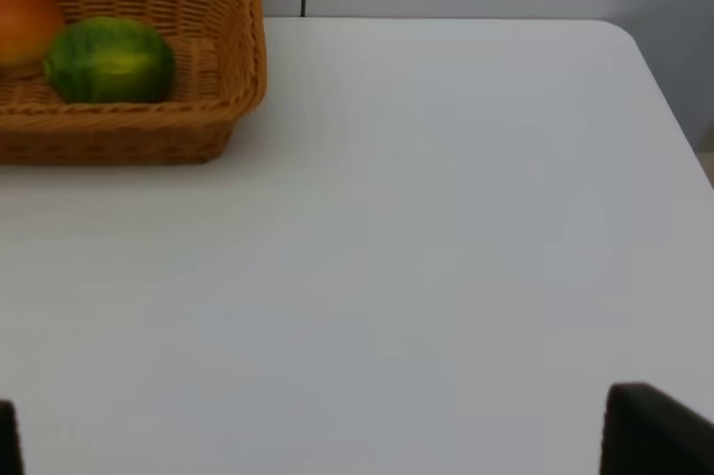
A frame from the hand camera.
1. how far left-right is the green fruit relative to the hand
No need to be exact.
0.12 m to the left to line up with the green fruit.
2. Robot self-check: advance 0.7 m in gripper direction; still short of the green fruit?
no
